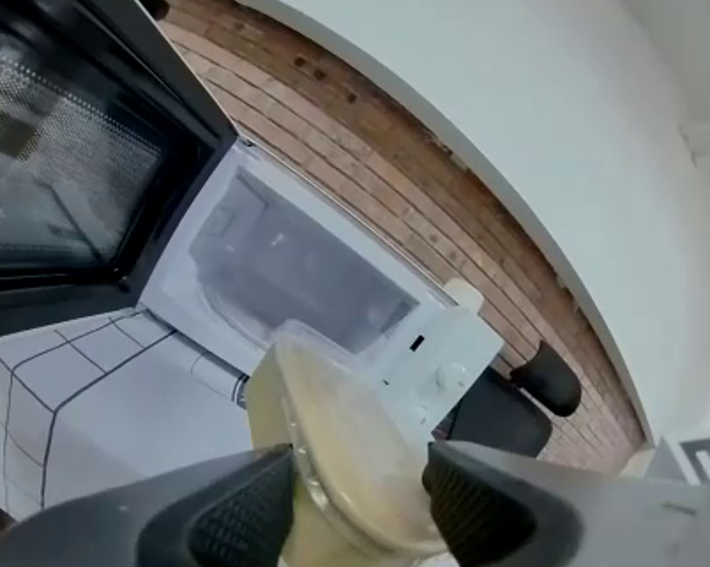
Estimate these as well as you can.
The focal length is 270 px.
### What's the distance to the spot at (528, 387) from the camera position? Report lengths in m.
It's 0.756 metres away.

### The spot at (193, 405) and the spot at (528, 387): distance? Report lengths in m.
approx 0.944 metres

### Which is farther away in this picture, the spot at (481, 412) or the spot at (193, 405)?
That's the spot at (481, 412).

